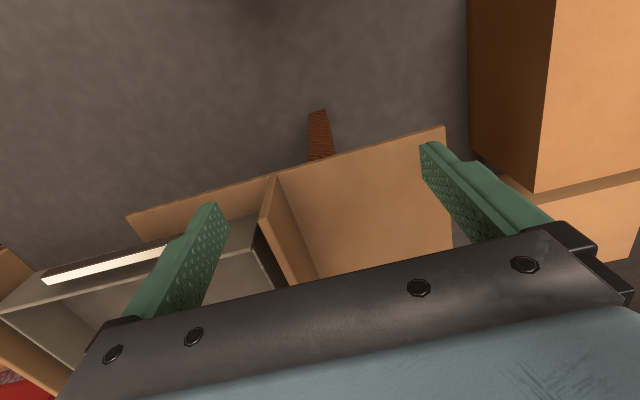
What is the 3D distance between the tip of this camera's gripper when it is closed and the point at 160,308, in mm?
89

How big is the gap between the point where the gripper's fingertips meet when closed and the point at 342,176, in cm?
11.6

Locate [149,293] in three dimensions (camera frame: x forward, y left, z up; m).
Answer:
(0.100, 0.061, -0.033)

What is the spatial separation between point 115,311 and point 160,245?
179mm

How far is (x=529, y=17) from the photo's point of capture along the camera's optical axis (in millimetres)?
587

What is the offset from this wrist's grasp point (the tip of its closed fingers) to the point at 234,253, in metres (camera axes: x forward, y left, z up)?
(0.082, 0.070, -0.051)

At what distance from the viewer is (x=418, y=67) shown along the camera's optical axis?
0.886m

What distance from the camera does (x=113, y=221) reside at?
3.780ft

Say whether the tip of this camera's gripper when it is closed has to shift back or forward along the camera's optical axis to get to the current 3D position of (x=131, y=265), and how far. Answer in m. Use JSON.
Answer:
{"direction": "forward", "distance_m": 0.111}

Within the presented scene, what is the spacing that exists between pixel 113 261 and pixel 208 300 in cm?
12.1

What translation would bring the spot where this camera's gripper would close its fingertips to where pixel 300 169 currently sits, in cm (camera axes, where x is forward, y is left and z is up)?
(10.8, 1.7, 2.2)

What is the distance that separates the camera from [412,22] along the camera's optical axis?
823mm

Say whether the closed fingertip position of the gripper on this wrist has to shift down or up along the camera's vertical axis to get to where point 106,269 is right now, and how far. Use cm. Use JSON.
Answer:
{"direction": "down", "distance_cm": 6.8}

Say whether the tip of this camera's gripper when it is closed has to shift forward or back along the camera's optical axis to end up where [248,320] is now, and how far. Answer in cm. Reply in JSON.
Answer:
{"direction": "back", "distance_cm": 9.0}

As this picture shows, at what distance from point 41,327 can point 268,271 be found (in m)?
0.267

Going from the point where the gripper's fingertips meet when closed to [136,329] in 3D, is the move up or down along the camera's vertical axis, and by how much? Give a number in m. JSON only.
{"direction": "down", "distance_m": 0.038}

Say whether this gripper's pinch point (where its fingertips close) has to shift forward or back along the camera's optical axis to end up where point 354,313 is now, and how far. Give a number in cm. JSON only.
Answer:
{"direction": "back", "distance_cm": 9.6}

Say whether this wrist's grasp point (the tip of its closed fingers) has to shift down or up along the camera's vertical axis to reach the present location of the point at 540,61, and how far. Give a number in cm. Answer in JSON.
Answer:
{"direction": "up", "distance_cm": 28.5}

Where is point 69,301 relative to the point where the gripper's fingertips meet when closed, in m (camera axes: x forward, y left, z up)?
(0.176, 0.293, -0.125)

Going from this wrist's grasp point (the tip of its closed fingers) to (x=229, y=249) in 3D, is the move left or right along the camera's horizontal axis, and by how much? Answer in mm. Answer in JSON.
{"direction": "left", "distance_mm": 76}
